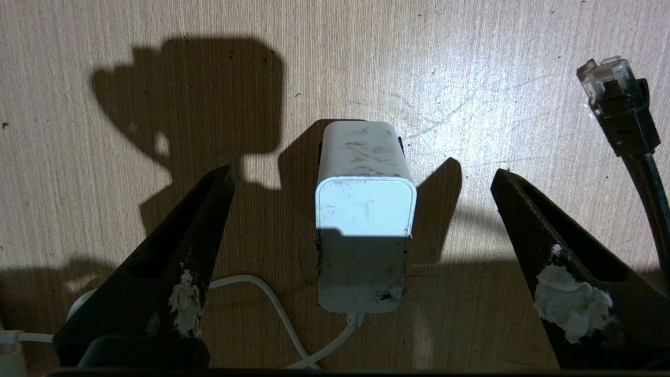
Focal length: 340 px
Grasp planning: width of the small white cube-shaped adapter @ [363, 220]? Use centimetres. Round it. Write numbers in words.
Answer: Three centimetres.
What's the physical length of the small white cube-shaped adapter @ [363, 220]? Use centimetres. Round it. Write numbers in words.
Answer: Six centimetres.
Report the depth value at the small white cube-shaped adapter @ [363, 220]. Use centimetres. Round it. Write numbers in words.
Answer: Nine centimetres.
